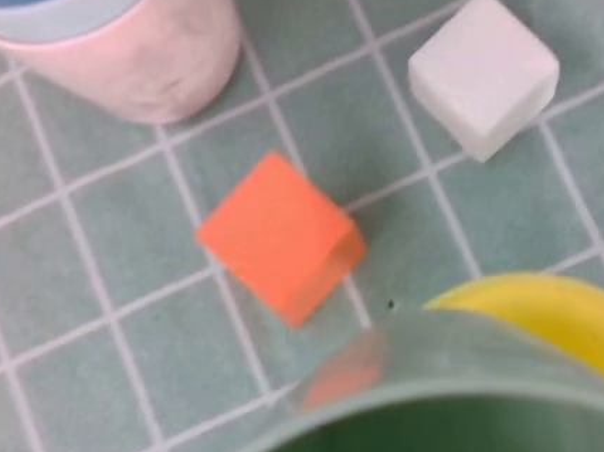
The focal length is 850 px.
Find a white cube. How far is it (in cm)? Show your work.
Pixel: (482, 74)
Opposite edges: (438, 120), (531, 32)
Apparent size = √((531 − 438)² + (120 − 32)²) = 128 px
Physical size ≈ 4.0 cm
Depth = focal length × physical size ÷ apparent size = 850 × 4.0 ÷ 128 = 26.6 cm
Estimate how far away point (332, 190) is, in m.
0.305
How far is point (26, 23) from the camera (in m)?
0.209
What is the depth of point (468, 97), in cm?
27.5
